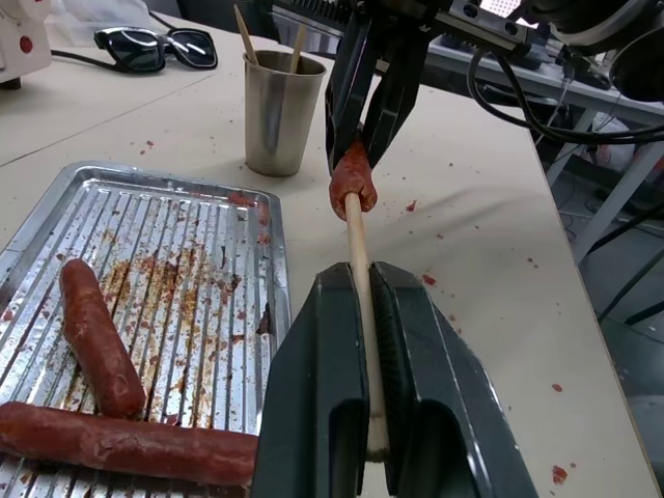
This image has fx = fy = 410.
Query: Which sits further from the lens, the cup at (282, 114) or the point at (37, 260)? Answer in a sentence.
Result: The more distant is the cup at (282, 114).
Query: Which sits further from the lens, the point at (468, 391) or the point at (114, 218)? Answer in a sentence.
Result: The more distant is the point at (114, 218).
Query: Which sits further from the lens, the point at (642, 46) or the point at (199, 313)? Answer in a sentence.
Result: The more distant is the point at (642, 46).
Query: Which sits further from the lens, the point at (228, 380) or the point at (71, 22)? Answer in a sentence.
Result: The more distant is the point at (71, 22).
Query: dist the point at (37, 260) to the cup at (282, 114)? (Unit: millimetres) Tell me briefly.
Result: ~193 millimeters
